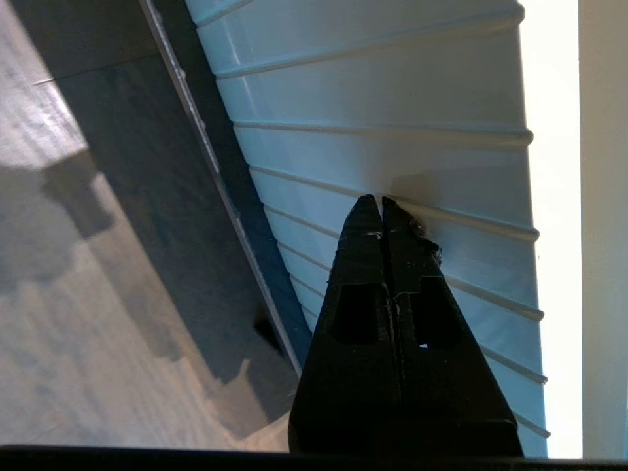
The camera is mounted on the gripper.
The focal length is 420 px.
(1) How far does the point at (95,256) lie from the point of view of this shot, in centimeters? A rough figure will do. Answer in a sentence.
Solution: The camera is separated from the point at (95,256) by 43 cm.
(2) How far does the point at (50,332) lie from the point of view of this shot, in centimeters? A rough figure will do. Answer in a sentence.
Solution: The camera is separated from the point at (50,332) by 43 cm.
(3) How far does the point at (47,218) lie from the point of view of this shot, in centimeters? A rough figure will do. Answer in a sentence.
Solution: The camera is separated from the point at (47,218) by 40 cm.
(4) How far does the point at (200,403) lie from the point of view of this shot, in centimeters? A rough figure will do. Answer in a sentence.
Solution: The camera is separated from the point at (200,403) by 53 cm.
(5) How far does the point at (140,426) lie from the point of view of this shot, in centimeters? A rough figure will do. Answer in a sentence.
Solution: The camera is separated from the point at (140,426) by 50 cm.
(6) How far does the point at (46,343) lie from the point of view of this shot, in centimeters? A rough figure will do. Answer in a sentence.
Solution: The camera is separated from the point at (46,343) by 43 cm.
